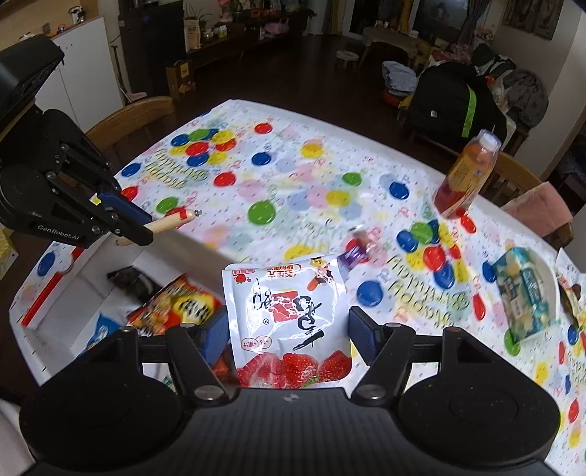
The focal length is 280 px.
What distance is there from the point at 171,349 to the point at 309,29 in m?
4.870

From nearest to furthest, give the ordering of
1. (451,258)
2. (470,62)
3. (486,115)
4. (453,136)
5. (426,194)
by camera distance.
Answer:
(451,258) < (426,194) < (486,115) < (453,136) < (470,62)

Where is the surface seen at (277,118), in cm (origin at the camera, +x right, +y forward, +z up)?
(-3.7, 61.9, 28.5)

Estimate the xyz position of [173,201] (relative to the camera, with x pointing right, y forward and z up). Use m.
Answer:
(-0.206, 0.444, 0.064)

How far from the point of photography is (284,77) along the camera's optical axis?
2373 mm

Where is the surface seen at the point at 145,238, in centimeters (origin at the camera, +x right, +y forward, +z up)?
(-12.6, 21.2, 0.0)

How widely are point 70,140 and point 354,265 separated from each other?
384 millimetres

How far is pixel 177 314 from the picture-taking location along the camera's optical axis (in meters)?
0.271

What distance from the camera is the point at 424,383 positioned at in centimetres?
5.5

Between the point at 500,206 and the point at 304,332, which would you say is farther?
the point at 500,206

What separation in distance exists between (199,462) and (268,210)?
0.427 m

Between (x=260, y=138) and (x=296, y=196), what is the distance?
0.185 m

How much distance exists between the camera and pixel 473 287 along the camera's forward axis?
39.3cm

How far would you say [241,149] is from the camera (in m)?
0.539

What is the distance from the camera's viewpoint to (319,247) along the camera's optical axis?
1.375ft

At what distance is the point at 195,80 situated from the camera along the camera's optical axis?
2239 millimetres

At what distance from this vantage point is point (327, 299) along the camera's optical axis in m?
0.140

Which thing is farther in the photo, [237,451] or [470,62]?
[470,62]

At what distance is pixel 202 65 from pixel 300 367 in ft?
9.251

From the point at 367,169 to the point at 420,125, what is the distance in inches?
57.34

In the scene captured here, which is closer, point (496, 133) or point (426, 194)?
point (426, 194)

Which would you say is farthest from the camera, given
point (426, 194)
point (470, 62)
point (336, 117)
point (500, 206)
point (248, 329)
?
point (470, 62)

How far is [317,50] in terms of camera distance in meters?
3.080
